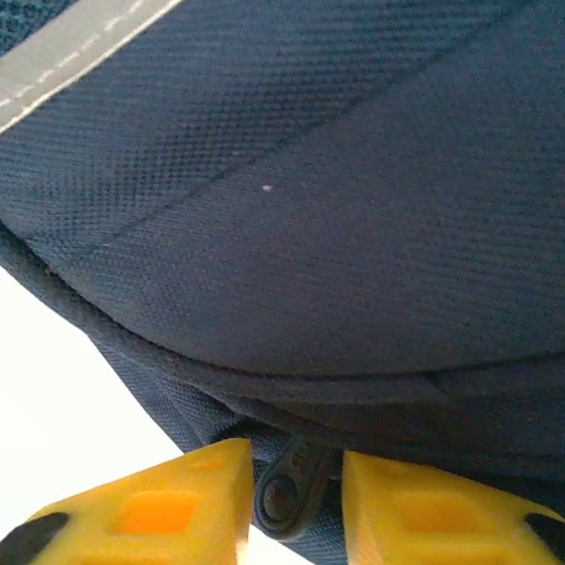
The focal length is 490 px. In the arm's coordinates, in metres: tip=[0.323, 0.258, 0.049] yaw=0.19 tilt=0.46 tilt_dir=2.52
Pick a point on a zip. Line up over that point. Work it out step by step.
Zip: at (291, 486)
Going straight down, the gripper lands at: (298, 462)
Gap right in the picture ~ 0.002 m
Gap up in the picture ~ 0.001 m
Picture right, in the arm's axes = (cos(yaw), sin(yaw)) = (cos(0.19), sin(0.19)) = (0.982, 0.189)
Picture up, in the arm's axes = (-sin(yaw), cos(yaw)) = (-0.189, 0.982)
Move = gap right * picture right + gap up * picture up = 0.002 * (0.982, 0.189) + 0.001 * (-0.189, 0.982) = (0.002, 0.001) m
Goal = tip + move = (0.323, 0.258) + (0.002, 0.001) = (0.325, 0.259) m
Distance to move = sqrt(0.002**2 + 0.001**2) = 0.002 m
Lined up before the move (within 0.02 m)? 0.002 < 0.02, so yes
